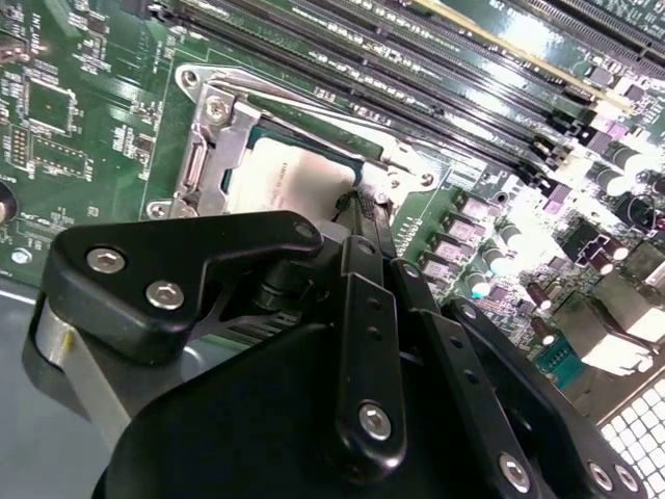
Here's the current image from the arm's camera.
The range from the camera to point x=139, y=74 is 14.4 centimeters.
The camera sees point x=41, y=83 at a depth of 14.6 centimeters.
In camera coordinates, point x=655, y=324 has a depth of 16.4 centimeters.
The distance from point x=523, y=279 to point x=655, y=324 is 5.2 centimeters.
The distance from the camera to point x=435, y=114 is 14.9 centimeters.
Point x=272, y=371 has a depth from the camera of 7.4 centimeters.
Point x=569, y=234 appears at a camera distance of 17.6 centimeters.
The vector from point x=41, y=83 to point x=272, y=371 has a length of 14.3 centimeters.
